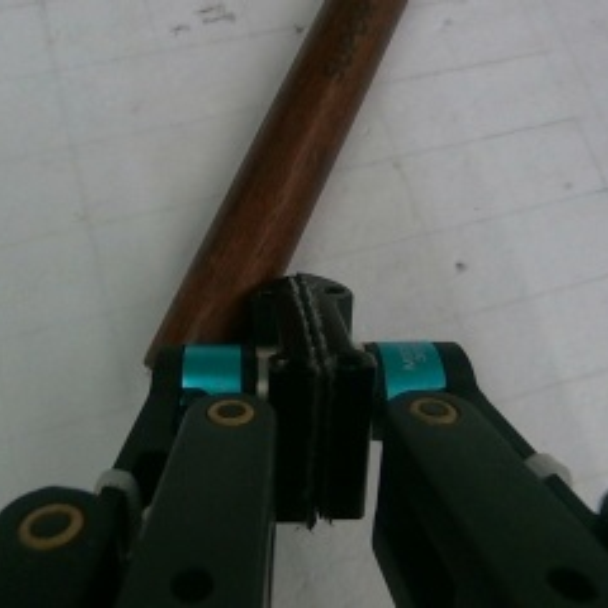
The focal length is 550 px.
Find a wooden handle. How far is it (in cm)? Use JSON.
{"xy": [264, 211], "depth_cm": 9.0}
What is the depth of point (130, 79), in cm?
12.7
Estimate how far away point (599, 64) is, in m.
0.138
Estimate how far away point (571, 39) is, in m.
0.139
